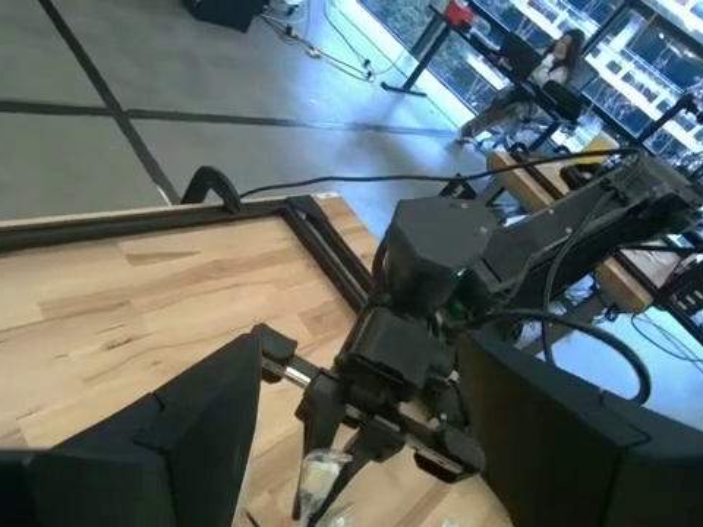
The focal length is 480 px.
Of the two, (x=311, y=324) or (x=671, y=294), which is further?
(x=671, y=294)

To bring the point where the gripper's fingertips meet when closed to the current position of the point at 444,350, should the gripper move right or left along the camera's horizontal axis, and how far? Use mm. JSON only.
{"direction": "right", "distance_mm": 55}

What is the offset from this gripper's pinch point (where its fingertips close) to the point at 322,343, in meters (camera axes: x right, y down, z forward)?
(-0.045, 0.093, 0.560)

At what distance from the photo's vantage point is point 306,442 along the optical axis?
31.7 centimetres

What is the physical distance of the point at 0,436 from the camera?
0.38m

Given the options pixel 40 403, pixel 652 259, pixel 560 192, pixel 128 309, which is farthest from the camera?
pixel 652 259

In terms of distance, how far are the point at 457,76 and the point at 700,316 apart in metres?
3.62

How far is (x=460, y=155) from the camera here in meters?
4.63

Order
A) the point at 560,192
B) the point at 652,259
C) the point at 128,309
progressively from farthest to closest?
the point at 652,259, the point at 560,192, the point at 128,309

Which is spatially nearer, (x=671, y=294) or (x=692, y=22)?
(x=671, y=294)

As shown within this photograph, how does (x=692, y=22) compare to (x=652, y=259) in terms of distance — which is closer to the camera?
(x=652, y=259)

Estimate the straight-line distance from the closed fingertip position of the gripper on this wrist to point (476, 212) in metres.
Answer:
0.26

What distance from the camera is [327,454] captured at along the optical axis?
0.992 ft

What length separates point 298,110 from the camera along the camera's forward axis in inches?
130.59

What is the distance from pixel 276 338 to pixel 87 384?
0.25 metres

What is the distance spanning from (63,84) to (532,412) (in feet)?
8.56

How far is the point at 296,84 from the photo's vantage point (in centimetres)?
362.6

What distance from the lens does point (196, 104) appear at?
2.65 meters

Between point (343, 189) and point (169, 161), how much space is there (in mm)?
1094

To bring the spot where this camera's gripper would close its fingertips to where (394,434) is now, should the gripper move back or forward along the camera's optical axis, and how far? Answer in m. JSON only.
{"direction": "forward", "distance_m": 0.205}

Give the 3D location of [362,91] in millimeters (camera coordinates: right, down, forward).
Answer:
(92, -1558, 4317)

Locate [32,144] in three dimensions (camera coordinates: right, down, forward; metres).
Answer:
(-1.248, -0.468, 1.776)

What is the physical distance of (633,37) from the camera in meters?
4.01

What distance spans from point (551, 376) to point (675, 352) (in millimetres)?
4577

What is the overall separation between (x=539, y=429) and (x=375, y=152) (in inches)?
141.41

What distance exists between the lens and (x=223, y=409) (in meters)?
0.07

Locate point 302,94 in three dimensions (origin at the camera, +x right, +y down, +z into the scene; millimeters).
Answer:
(-375, -1274, 3566)
